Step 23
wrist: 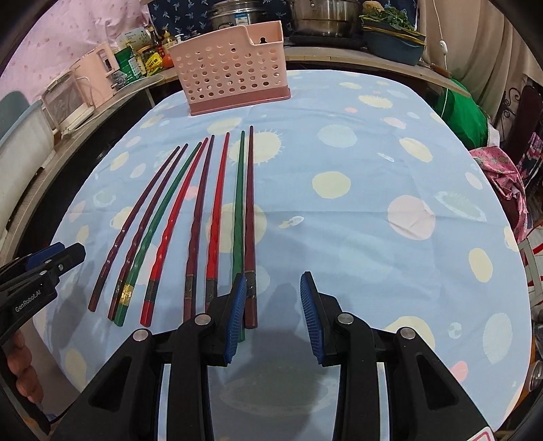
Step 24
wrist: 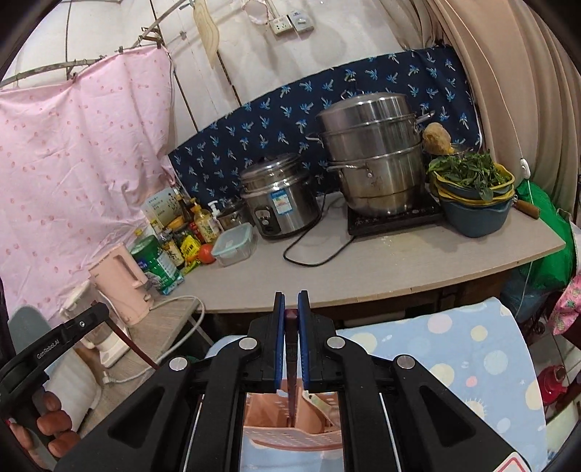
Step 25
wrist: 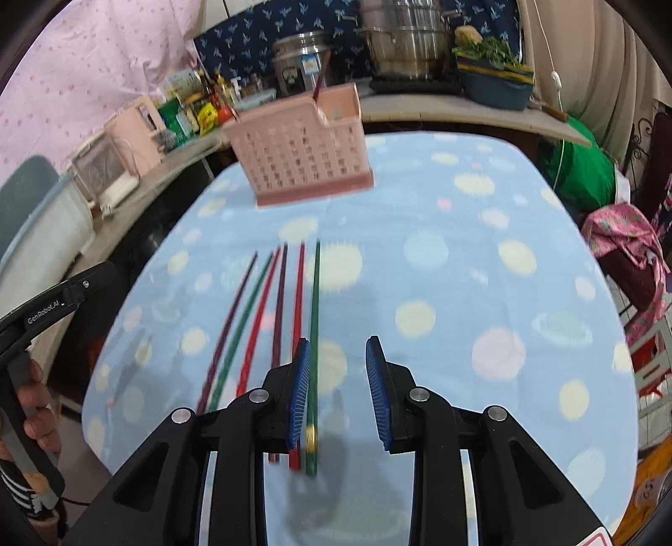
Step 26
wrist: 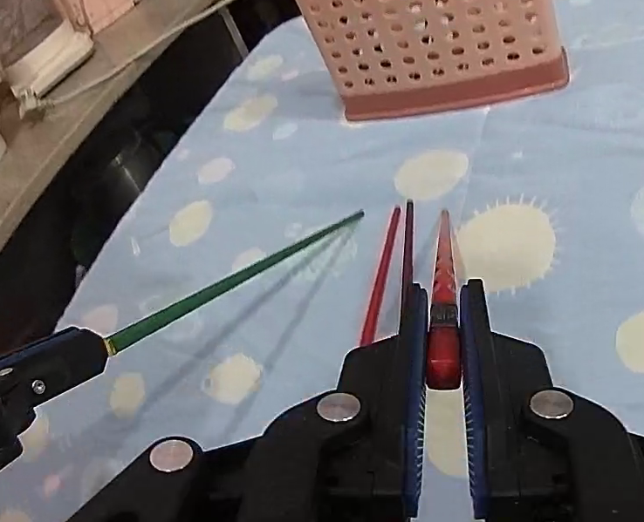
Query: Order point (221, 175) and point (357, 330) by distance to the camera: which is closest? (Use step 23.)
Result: Of point (221, 175) and point (357, 330), the one in front from the camera's view is point (357, 330).
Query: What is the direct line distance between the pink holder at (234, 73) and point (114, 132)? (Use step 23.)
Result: Taking depth into account, the pink holder at (234, 73) and point (114, 132) are 0.561 m apart.
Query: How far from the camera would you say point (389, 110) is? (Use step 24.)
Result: In camera coordinates, point (389, 110) has a depth of 0.420 m.
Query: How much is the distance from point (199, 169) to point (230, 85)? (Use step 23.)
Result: The estimated distance from point (230, 85) to point (199, 169) is 0.177 m.
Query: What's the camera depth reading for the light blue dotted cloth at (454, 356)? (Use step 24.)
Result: The distance from the camera to the light blue dotted cloth at (454, 356) comes out to 0.264 m.
